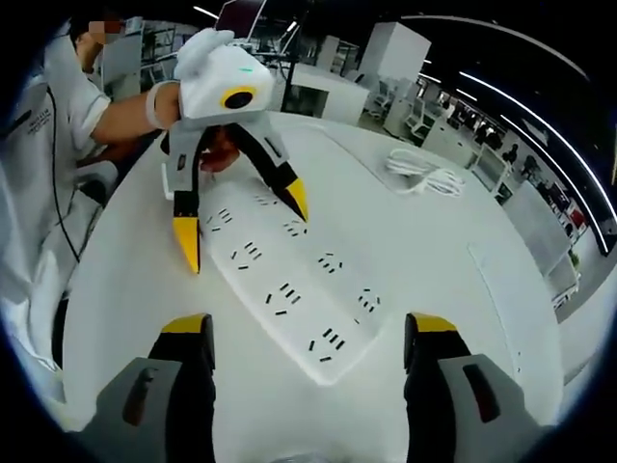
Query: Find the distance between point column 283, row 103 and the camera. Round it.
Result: around 154 cm
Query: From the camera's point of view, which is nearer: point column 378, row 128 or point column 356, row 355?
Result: point column 356, row 355
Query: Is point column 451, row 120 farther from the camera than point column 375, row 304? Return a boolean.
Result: true
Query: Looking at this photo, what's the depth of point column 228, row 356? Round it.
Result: around 12 cm
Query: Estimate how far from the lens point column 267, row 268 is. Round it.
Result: around 15 cm
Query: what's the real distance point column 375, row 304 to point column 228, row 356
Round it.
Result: around 12 cm
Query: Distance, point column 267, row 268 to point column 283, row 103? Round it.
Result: around 180 cm
